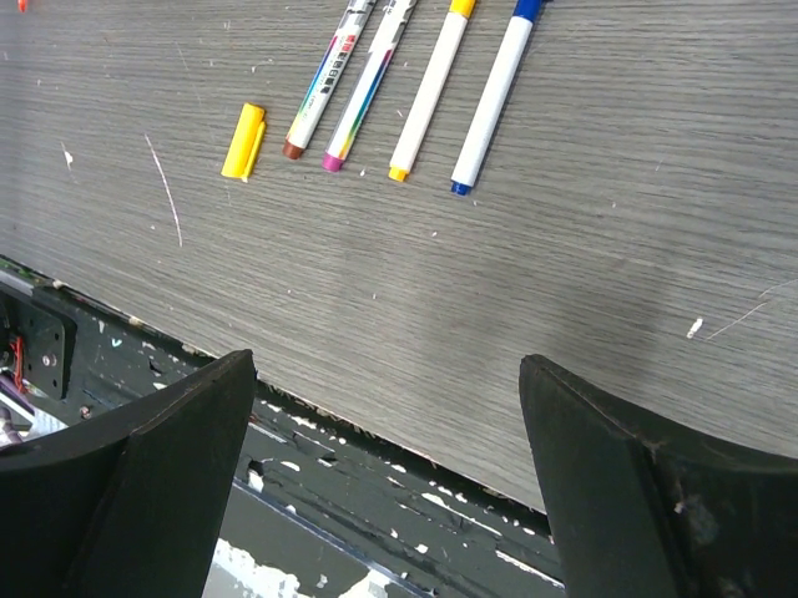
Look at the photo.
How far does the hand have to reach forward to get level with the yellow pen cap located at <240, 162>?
The approach-axis offset between the TCP and the yellow pen cap located at <240, 162> is 15.2 centimeters.
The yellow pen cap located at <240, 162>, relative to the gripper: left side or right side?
The yellow pen cap located at <240, 162> is positioned to the gripper's left.
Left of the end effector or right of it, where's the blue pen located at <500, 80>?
For alignment with the blue pen located at <500, 80>, the direction of travel is right.
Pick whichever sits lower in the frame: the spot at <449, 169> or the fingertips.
The fingertips are lower in the frame.
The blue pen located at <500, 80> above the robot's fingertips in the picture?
Yes.
